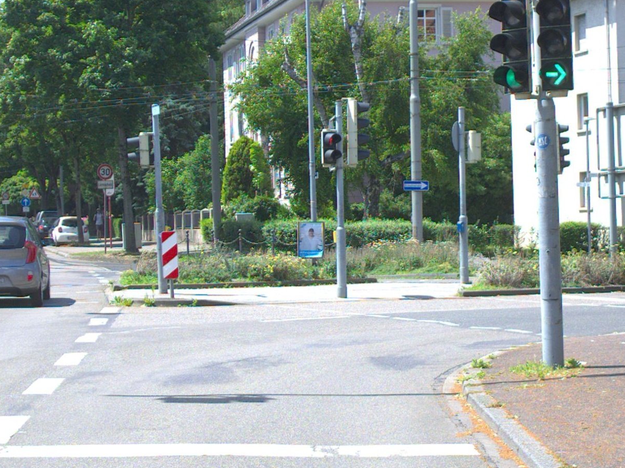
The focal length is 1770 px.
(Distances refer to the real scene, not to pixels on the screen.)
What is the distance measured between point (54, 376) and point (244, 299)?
12445 mm

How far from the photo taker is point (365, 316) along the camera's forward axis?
79.9 feet

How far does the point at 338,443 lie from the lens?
11.3 meters

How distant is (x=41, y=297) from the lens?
27633mm

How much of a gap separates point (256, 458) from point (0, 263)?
1780 cm

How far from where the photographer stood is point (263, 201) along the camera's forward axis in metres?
73.3

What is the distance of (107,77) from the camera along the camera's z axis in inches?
2425

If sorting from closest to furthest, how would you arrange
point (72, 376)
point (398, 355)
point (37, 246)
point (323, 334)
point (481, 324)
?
point (72, 376) < point (398, 355) < point (323, 334) < point (481, 324) < point (37, 246)

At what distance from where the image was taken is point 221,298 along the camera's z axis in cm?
2797

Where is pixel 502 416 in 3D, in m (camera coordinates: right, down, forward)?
(1.32, 1.26, 12.36)

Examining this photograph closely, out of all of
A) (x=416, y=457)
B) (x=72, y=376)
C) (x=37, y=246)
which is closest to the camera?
(x=416, y=457)

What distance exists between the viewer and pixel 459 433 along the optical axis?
11860 millimetres

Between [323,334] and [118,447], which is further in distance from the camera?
[323,334]

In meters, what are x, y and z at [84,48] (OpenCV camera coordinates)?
(-8.02, -6.49, 62.44)

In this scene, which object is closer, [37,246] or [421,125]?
[37,246]

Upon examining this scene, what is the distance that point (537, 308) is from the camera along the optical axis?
84.1 ft

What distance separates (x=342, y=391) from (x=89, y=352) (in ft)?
15.4

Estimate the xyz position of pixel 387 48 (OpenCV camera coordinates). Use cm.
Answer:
(277, -676, 6512)

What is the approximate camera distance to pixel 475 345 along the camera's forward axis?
19122mm

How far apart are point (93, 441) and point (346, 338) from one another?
29.9 feet

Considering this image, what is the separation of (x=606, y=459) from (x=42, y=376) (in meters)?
7.10

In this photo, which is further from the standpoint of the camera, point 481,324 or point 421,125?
point 421,125

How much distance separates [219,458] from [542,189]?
61445 millimetres
